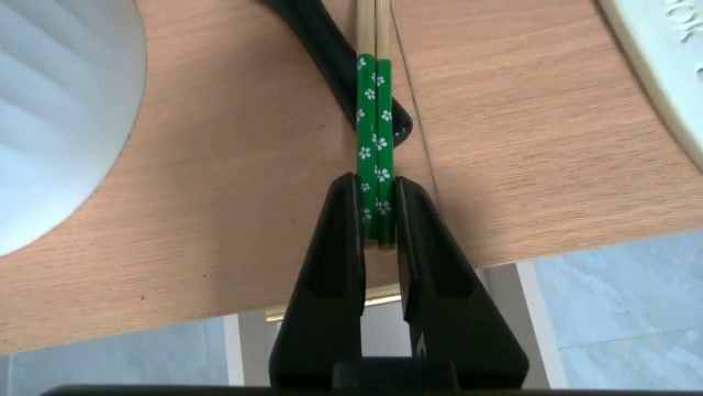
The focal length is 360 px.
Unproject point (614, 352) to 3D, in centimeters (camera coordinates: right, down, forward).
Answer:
(58.3, 34.0, 78.6)

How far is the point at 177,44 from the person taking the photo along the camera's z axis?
18.6cm

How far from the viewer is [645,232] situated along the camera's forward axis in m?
0.141

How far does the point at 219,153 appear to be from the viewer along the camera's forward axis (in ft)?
0.570

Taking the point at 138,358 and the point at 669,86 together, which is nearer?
the point at 669,86

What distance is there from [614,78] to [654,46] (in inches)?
0.68

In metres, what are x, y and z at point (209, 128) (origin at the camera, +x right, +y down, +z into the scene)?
(-0.070, -0.035, 0.178)

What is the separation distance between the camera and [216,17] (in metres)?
0.185

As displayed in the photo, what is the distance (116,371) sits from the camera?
94.1 centimetres

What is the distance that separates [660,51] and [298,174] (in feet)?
0.534

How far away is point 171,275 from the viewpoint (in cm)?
16.1

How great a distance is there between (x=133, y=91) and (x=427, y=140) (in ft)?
0.465

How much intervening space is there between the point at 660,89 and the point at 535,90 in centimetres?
4.7

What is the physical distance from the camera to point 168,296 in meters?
0.159

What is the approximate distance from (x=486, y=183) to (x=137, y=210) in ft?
0.528

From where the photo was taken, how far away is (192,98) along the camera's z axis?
0.182 m

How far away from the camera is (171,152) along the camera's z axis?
17.6 cm

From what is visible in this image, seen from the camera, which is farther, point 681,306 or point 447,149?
point 681,306

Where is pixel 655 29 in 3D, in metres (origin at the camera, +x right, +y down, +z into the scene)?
(0.130, -0.072, 0.152)

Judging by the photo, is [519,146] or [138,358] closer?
[519,146]
